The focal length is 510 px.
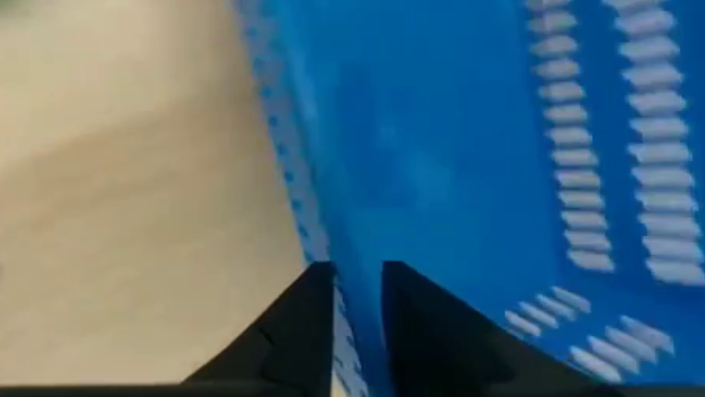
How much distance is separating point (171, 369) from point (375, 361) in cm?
9.0

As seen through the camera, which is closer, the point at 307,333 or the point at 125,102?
the point at 307,333

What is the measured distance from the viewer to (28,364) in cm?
14.5

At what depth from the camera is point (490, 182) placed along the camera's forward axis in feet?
0.60

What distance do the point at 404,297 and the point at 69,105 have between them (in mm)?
107

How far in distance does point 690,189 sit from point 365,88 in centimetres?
10.3

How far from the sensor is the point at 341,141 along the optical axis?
0.16 metres

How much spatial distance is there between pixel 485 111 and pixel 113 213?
0.414 feet

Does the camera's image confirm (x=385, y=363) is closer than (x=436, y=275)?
Yes

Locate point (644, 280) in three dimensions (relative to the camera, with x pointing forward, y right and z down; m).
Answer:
(0.180, 0.099, 0.028)

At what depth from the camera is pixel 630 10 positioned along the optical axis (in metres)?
0.15

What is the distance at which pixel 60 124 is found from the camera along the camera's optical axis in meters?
0.13

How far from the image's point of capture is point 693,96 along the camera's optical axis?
0.15 m

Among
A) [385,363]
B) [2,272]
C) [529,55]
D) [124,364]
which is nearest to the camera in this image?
[385,363]

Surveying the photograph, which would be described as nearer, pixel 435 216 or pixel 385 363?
pixel 385 363

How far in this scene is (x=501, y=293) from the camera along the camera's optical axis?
190 millimetres

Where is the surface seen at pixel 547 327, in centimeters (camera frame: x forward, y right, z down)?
(18.1, 6.7, 4.5)

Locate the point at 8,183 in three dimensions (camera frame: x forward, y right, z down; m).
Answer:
(0.131, -0.095, -0.004)

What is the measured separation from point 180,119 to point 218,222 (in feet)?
0.11

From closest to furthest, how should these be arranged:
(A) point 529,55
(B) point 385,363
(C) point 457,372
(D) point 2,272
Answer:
(C) point 457,372, (B) point 385,363, (D) point 2,272, (A) point 529,55

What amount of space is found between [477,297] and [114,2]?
0.15m

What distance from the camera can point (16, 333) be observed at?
14.1cm

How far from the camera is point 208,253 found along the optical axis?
16.1 centimetres
